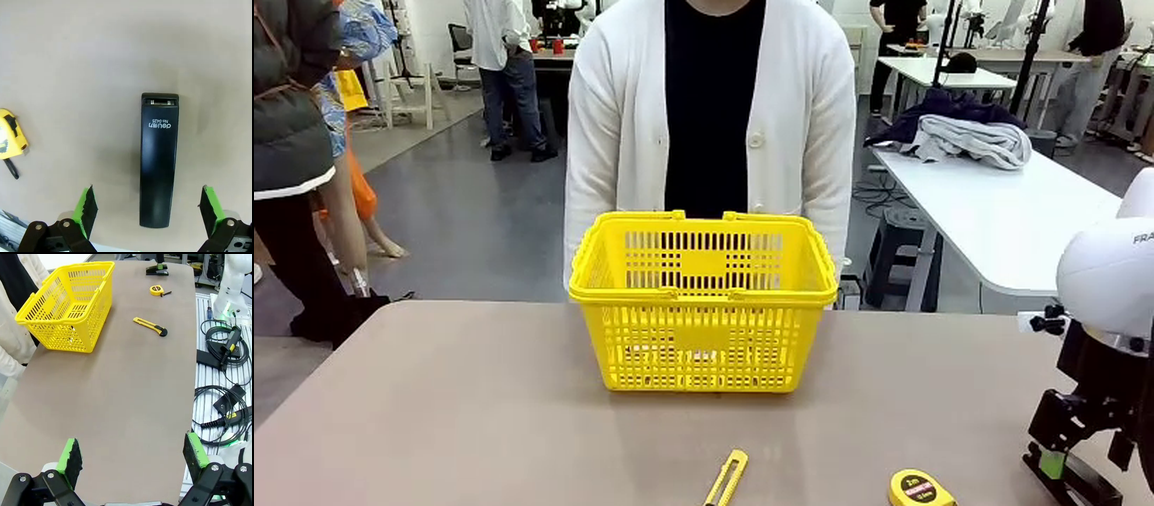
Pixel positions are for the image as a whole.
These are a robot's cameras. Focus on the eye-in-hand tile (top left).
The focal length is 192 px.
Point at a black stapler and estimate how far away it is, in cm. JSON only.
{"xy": [159, 164], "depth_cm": 14.6}
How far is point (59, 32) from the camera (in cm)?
14.8
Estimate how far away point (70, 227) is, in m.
0.087
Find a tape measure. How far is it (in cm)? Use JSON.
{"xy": [0, 135], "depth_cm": 17.1}
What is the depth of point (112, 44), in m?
0.152
